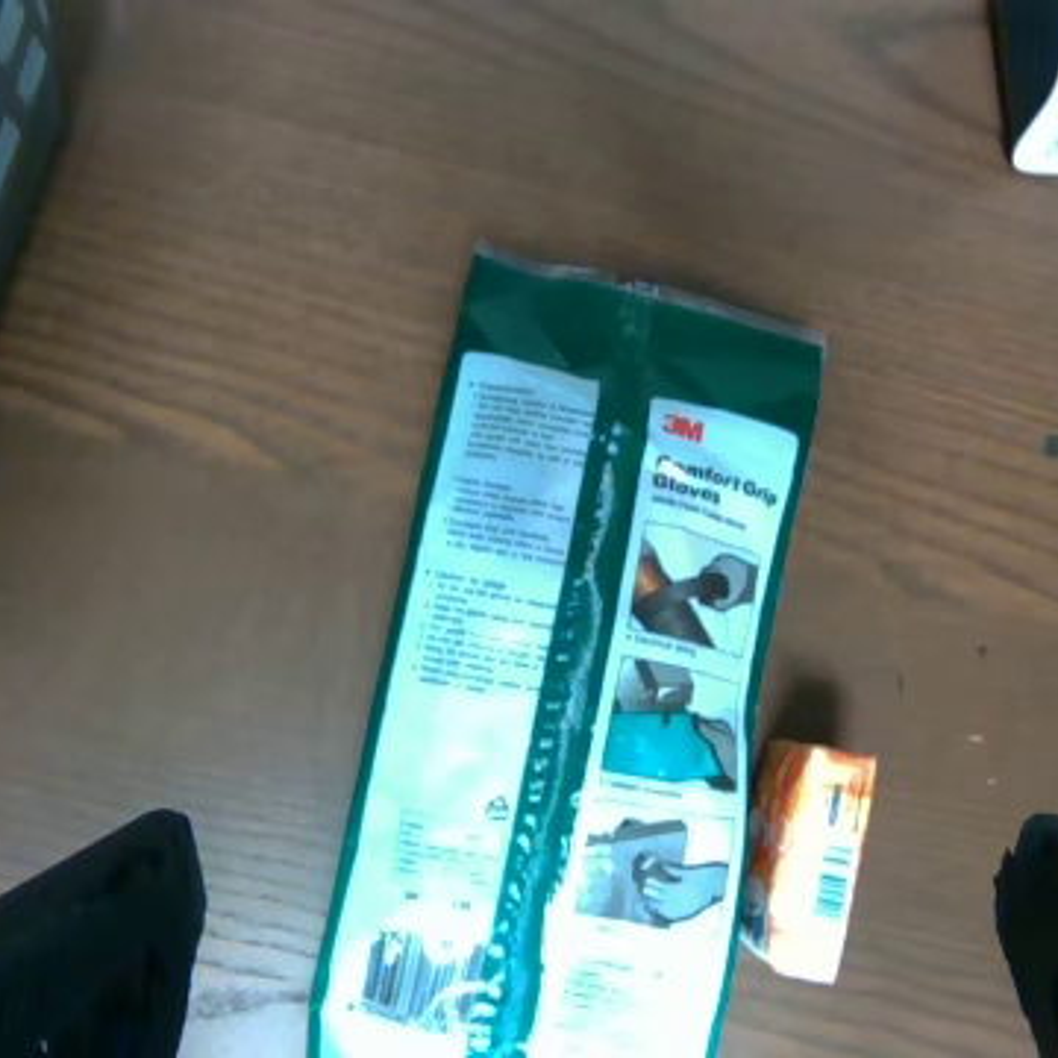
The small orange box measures 0.035 meters across.
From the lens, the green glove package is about 0.310 meters away.
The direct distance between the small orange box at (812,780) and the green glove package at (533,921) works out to 0.104 meters.
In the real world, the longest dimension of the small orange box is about 0.075 meters.
